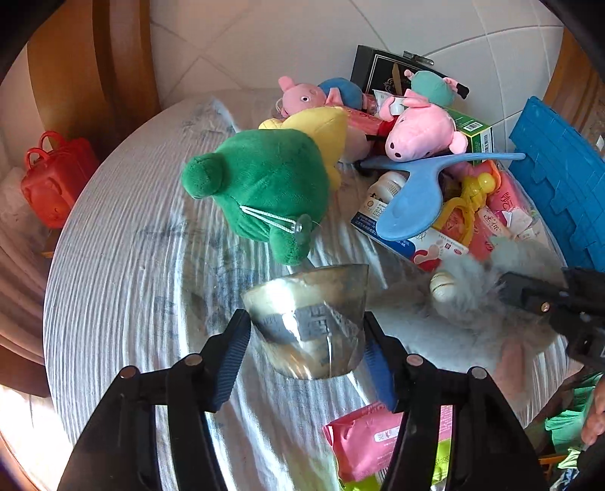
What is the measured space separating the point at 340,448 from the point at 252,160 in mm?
227

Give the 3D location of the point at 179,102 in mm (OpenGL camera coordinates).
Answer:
(-339, 420, -475)

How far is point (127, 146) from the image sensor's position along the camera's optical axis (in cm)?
34.5

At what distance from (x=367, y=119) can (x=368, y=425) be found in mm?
427

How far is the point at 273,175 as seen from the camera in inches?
6.75

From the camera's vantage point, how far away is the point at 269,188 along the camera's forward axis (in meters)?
0.17

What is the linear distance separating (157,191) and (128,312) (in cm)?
17.8

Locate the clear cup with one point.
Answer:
(306, 317)

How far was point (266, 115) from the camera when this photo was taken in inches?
16.68

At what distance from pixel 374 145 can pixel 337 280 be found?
0.32 meters

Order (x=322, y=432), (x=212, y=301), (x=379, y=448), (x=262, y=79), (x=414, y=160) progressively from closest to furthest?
(x=379, y=448) → (x=322, y=432) → (x=212, y=301) → (x=414, y=160) → (x=262, y=79)

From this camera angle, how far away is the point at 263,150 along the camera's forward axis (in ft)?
0.56

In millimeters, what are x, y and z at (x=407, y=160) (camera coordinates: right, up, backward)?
(126, 113, -242)

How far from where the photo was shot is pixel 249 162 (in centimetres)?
16.8

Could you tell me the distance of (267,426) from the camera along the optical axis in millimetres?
148

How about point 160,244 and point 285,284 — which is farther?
point 160,244

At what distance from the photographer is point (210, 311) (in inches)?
7.77

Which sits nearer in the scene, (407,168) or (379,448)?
(379,448)
